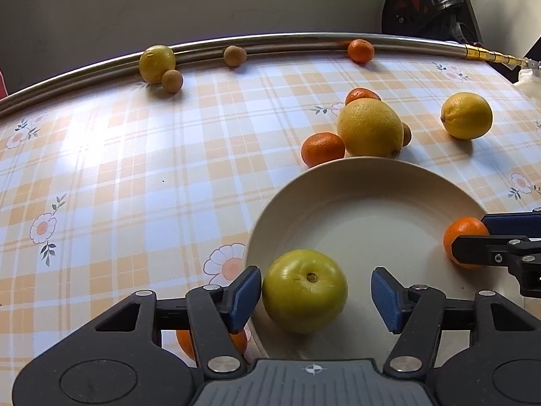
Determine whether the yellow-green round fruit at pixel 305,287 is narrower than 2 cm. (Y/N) N
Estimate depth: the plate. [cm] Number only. 23.5
